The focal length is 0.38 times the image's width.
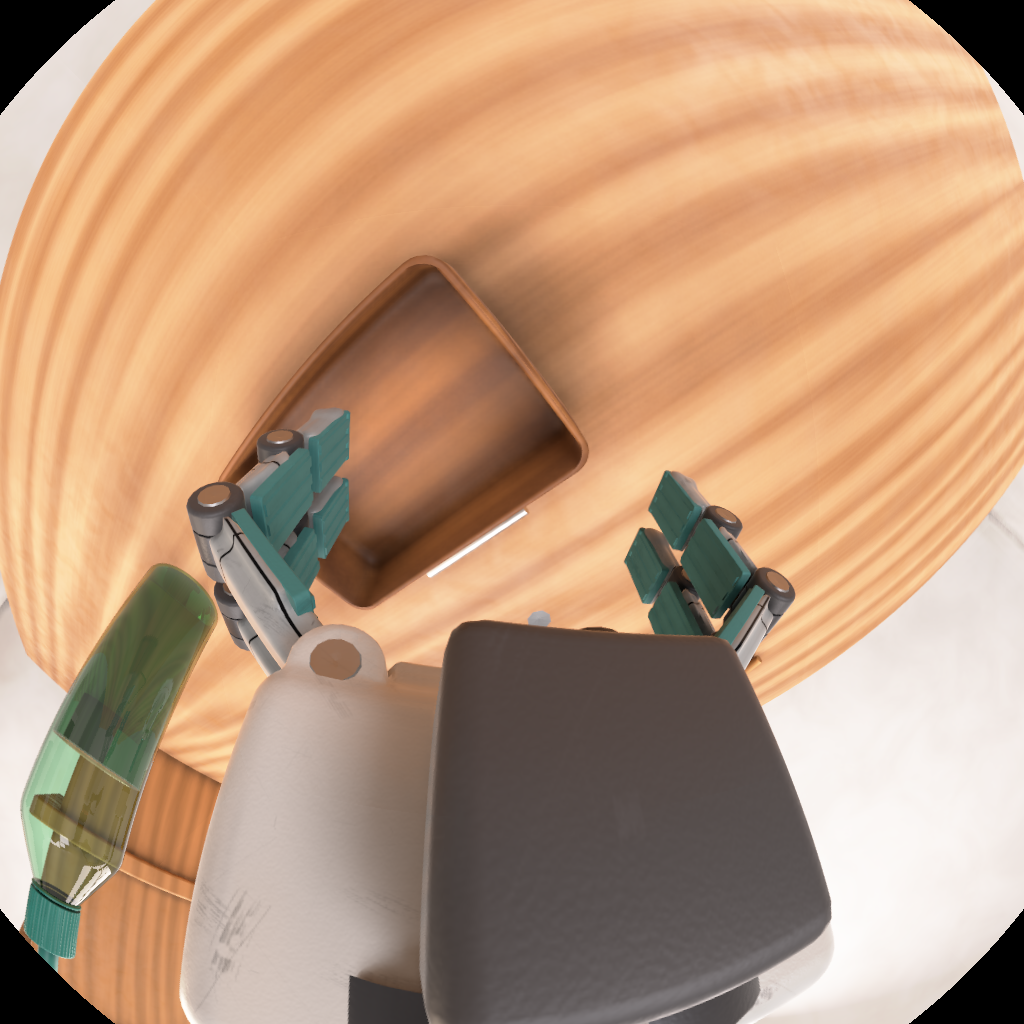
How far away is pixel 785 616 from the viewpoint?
0.951 feet

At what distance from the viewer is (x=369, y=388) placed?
16.2 cm

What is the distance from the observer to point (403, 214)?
0.409ft

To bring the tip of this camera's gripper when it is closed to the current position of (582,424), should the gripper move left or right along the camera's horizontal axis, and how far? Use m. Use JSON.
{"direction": "right", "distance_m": 0.038}

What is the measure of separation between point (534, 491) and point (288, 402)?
0.112 metres

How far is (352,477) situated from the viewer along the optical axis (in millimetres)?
186

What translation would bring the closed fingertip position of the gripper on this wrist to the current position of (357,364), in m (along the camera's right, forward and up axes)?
(-0.065, 0.006, 0.058)

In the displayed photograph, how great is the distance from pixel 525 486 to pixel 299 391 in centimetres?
10.7

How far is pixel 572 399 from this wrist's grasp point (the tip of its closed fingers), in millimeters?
62

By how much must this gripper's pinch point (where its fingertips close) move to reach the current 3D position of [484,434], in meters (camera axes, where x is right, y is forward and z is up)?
(-0.009, 0.029, 0.029)

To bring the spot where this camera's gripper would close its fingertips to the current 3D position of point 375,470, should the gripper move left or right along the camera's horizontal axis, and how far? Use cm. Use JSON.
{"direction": "left", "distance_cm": 6.4}

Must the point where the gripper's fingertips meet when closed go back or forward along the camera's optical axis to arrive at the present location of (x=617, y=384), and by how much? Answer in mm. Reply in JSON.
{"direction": "forward", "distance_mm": 23}

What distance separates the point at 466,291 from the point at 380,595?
143 mm

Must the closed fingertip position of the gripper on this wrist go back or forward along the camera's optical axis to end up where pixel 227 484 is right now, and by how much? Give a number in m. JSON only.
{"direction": "back", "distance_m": 0.074}

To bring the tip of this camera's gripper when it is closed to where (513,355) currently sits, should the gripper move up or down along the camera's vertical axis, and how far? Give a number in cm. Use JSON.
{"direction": "up", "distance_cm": 4.5}

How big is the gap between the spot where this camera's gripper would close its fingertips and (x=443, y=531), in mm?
50

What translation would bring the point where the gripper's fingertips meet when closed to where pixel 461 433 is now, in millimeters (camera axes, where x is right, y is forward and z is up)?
(-20, 28, 29)

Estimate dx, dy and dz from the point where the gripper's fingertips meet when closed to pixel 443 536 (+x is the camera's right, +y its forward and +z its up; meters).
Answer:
(-0.029, 0.033, -0.019)

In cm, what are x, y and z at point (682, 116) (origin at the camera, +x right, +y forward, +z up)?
(7.7, 9.8, 17.8)

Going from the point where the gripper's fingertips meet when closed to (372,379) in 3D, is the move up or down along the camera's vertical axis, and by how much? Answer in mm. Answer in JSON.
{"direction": "up", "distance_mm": 52}
